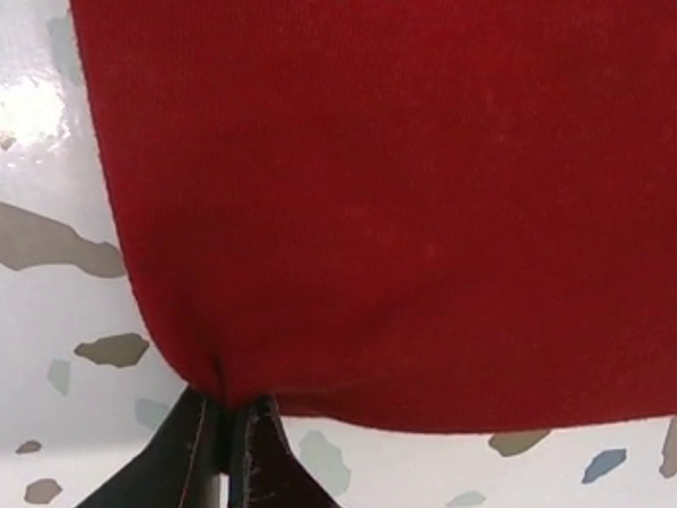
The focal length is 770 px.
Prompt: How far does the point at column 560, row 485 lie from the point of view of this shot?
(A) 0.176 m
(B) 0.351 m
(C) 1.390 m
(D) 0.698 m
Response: A

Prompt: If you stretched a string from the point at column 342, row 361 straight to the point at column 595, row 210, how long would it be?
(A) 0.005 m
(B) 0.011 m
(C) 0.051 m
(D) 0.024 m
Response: C

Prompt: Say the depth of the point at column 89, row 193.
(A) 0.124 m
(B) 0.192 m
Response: A

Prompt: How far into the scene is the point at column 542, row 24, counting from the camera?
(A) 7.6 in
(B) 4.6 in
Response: B

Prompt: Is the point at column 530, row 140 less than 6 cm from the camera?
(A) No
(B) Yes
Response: A

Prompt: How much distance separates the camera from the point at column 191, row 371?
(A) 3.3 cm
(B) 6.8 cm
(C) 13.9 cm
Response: C

